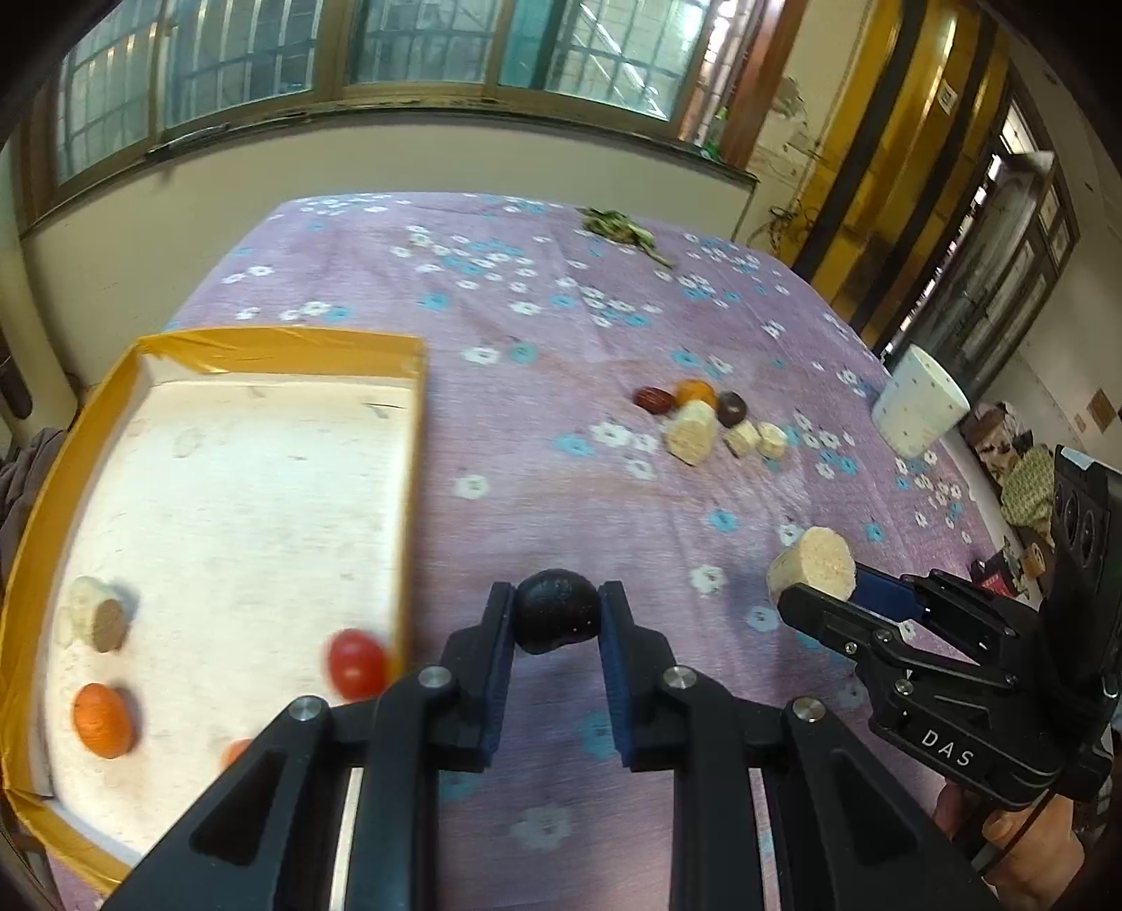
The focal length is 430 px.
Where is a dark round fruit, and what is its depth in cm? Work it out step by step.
Pixel: (558, 619)
Opposite edges: (542, 571), (564, 645)
Span in pixels = √((564 - 542)² + (645 - 571)²) = 77 px
Actual span ≈ 2.1 cm
Distance = focal length × actual span / span in pixels = 430 × 2.1 / 77 = 11.7 cm
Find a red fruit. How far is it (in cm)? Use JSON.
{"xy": [358, 663], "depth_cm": 14.1}
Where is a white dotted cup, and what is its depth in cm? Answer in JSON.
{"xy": [919, 403], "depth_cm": 32.6}
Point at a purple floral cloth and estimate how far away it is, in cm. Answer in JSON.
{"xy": [562, 316], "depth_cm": 36.0}
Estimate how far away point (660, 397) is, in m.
0.29
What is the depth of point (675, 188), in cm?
110.8
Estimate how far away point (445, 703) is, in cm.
7.3
